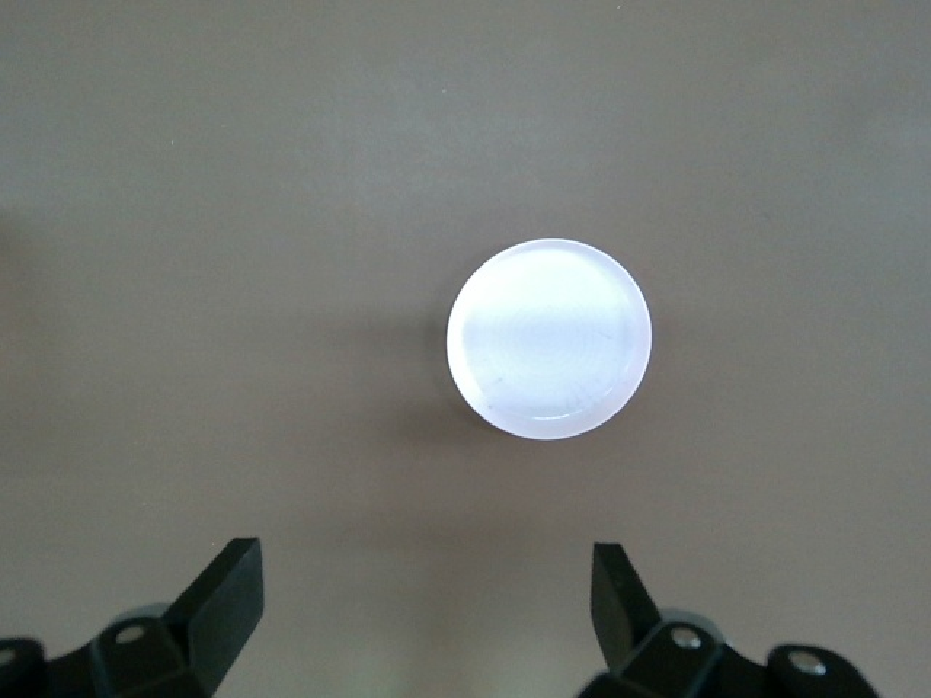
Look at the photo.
How far are the fingers' ends from the white plate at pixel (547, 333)?

377 mm

